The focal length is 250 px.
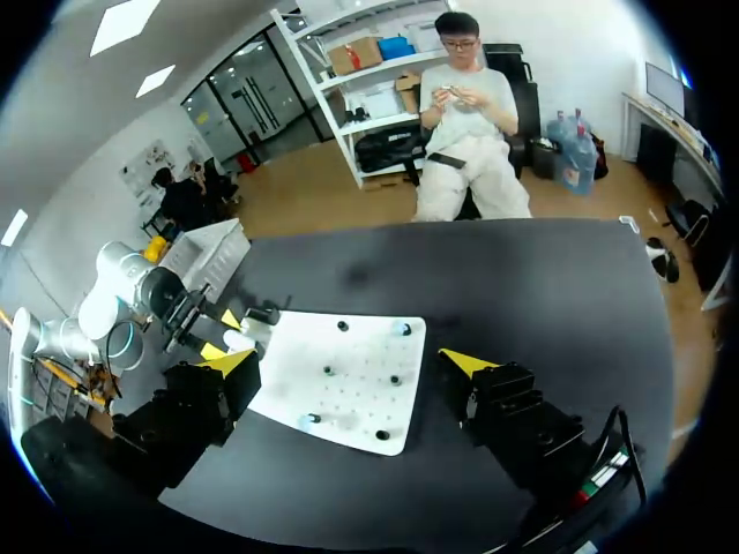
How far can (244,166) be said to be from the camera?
13.116 feet

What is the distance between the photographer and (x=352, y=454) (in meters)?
0.202

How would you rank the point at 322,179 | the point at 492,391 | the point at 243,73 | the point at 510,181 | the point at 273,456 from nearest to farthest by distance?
the point at 492,391
the point at 273,456
the point at 510,181
the point at 322,179
the point at 243,73

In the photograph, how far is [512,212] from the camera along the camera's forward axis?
27.91 inches

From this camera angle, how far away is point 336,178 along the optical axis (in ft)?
7.956

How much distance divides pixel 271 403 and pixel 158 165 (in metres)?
4.731

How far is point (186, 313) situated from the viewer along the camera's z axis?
0.302 m

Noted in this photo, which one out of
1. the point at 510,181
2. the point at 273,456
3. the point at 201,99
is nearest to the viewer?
the point at 273,456

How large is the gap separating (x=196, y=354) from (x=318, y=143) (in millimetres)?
3992

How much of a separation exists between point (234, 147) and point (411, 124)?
3770 millimetres

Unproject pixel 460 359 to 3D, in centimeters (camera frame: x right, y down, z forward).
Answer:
(4.2, 3.7, 8.8)

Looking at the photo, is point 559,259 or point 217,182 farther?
point 217,182

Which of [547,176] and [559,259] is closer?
[559,259]

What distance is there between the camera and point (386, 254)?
1.233ft

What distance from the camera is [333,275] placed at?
391 millimetres

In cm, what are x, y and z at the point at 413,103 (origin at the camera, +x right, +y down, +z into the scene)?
(38.2, -109.8, 131.2)

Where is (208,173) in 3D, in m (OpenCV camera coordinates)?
(-2.028, -1.317, 2.734)

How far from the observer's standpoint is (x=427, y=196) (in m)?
0.874

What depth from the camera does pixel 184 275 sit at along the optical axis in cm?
64.1

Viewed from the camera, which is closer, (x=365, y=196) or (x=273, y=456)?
(x=273, y=456)

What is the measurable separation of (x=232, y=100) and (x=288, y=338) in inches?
184.66

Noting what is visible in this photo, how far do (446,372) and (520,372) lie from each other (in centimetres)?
3.3

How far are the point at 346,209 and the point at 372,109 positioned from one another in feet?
2.730
